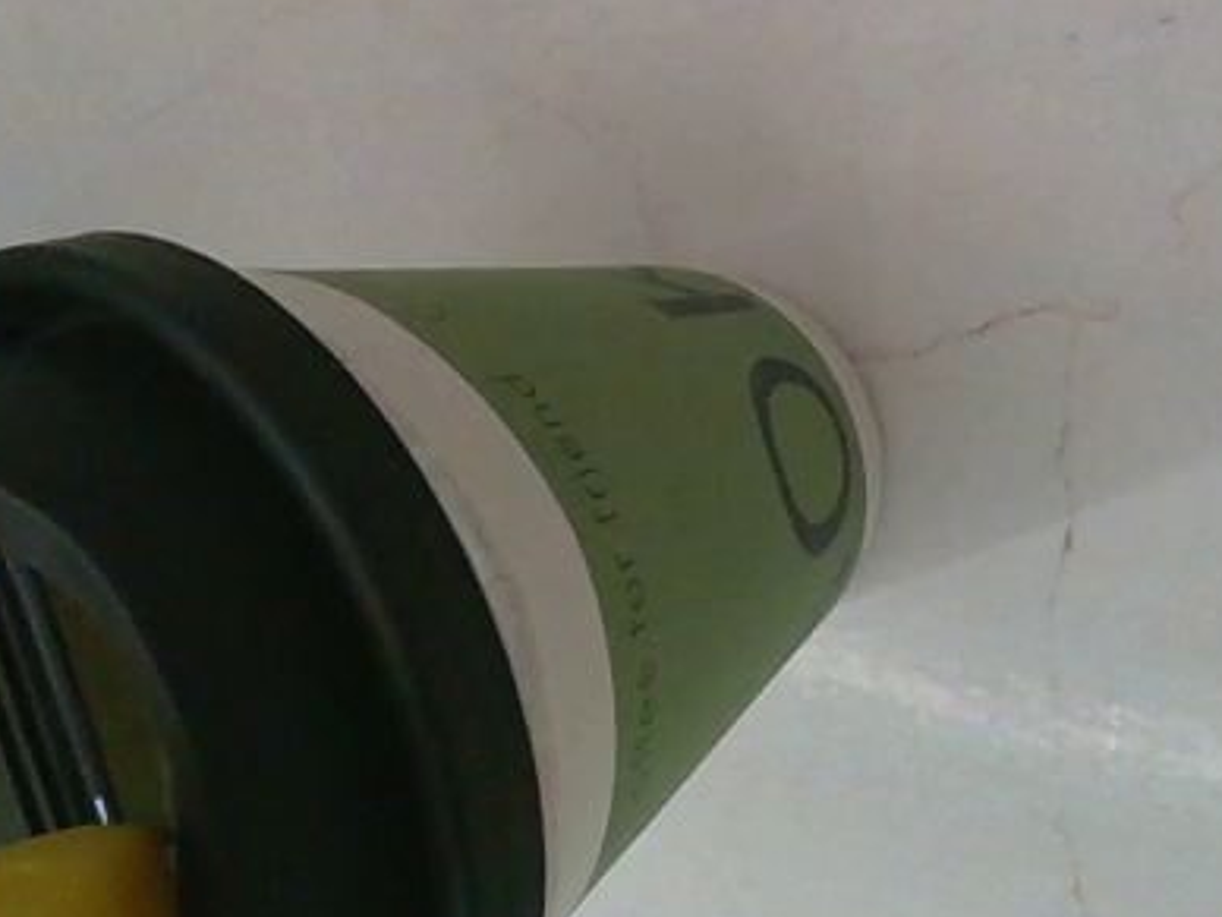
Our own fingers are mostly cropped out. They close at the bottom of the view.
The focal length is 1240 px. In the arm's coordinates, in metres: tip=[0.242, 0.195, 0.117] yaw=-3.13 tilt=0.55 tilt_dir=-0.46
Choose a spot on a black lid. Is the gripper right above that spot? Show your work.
Black lid: at (127, 565)
Going straight down, the gripper lands at: (1059, 535)
Gap right in the image ≈ -0.035 m
Gap up in the image ≈ 0.026 m, after correcting for the viewing angle (in raw pixels, the point is below the landing spot)
Image right, in the arm's axes = (cos(yaw), sin(yaw)) = (cos(-3.13), sin(-3.13)) = (-1.000, -0.012)
Image up, in the arm's axes = (-sin(yaw), cos(yaw)) = (0.012, -1.000)
Move = gap right · image right + gap up · image up = -0.035 · (-1.000, -0.012) + 0.026 · (0.012, -1.000) = (0.035, -0.026) m
Goal = tip + move = (0.242, 0.195) + (0.035, -0.026) = (0.277, 0.169) m
Length of the move = √(0.035² + (-0.026)²) = 0.044 m
Lined up (within 0.02 m)? 0.044 ≥ 0.02, so no
